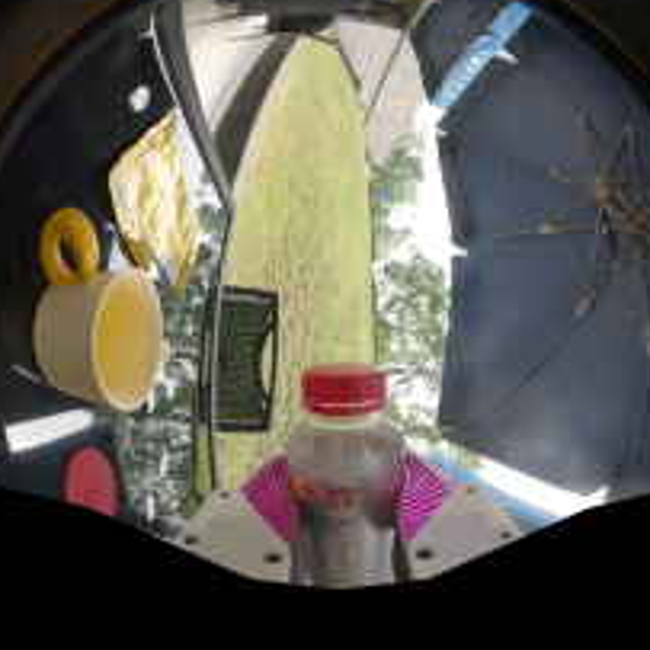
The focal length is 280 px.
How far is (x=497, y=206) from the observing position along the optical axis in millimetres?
1521

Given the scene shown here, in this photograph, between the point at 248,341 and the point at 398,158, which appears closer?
the point at 248,341

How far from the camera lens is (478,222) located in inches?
66.62

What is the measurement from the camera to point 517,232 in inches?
54.52

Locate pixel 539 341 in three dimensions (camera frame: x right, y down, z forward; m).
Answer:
(1.183, 0.077, 1.213)

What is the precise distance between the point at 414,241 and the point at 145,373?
5.339 meters

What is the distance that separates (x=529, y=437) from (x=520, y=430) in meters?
0.080

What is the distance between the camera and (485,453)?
1.266m

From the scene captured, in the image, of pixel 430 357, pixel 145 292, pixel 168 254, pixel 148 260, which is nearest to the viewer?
pixel 145 292

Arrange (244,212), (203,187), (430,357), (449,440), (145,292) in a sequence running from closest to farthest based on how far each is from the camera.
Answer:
(145,292), (203,187), (449,440), (244,212), (430,357)

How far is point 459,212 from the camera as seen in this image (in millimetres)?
1767

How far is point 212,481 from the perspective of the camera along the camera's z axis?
59.4 centimetres

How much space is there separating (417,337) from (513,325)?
11.194 feet

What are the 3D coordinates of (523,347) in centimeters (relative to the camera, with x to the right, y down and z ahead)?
(113.5, 11.9, 131.0)

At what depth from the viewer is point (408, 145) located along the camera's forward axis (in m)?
4.987

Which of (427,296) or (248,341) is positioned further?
(427,296)

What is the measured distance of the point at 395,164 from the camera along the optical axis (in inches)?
198.33

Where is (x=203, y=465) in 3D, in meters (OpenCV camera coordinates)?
(-0.281, 0.315, 0.533)

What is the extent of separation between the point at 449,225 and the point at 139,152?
6.445 feet

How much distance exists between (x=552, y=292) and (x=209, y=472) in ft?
5.671

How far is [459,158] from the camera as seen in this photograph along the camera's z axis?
1822 mm

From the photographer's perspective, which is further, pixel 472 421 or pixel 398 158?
pixel 398 158

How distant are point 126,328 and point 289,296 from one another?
3.207 meters
